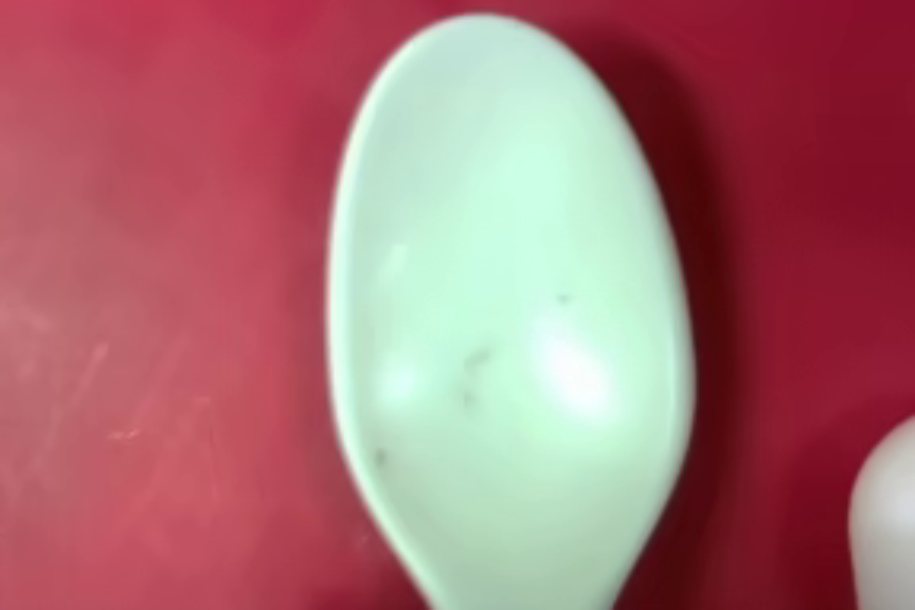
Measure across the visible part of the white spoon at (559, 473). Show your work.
True size ≈ 2.9 cm
Endpoints: (354, 473), (678, 473)
Size in the image = 678 - 354 = 324 px
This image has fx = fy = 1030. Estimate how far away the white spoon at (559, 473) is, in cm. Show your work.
Distance from the camera = focal length × true size / size in the image = 1030 × 2.9 / 324 = 9.2 cm
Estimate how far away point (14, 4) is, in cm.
11.1
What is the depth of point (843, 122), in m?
0.09
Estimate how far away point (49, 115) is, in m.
0.11
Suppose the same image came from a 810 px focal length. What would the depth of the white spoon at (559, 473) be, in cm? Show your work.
Distance from the camera = focal length × true size / size in the image = 810 × 2.9 / 324 = 7.2 cm
